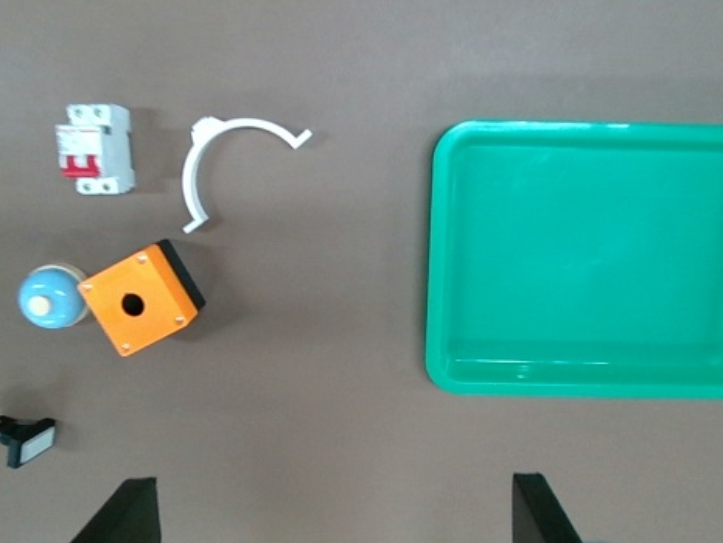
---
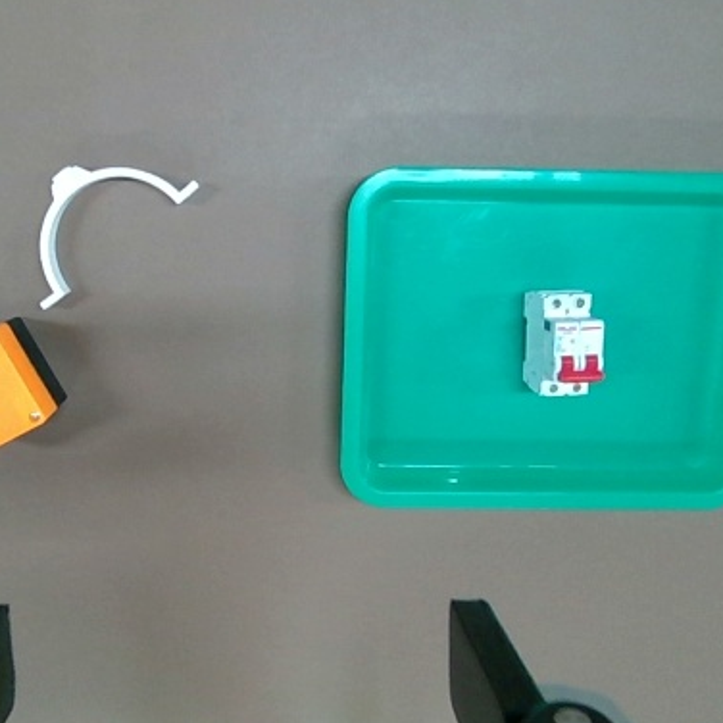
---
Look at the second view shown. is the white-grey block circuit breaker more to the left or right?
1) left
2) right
2
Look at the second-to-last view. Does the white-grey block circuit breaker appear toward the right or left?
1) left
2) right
1
